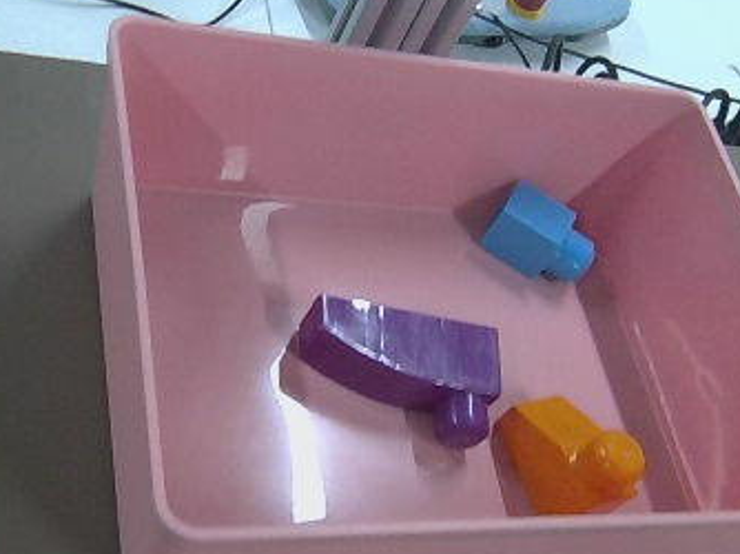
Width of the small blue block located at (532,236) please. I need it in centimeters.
4.1cm.
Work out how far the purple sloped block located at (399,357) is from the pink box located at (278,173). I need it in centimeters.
12.8cm.
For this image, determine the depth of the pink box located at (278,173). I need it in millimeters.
550mm.
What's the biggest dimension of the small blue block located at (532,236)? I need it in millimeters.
59mm.
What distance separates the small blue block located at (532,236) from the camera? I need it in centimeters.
57.0cm.
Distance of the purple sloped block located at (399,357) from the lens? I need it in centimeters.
49.4cm.
